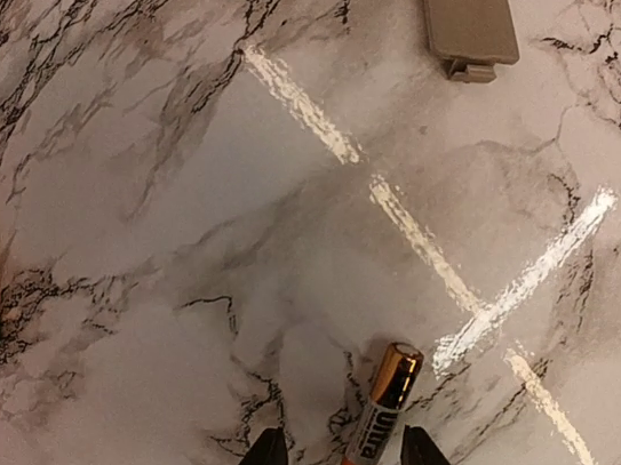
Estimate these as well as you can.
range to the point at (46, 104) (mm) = 101
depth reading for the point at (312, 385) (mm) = 103
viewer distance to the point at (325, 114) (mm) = 95
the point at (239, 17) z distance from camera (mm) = 94
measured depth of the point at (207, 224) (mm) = 100
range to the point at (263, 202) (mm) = 99
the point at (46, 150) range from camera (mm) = 102
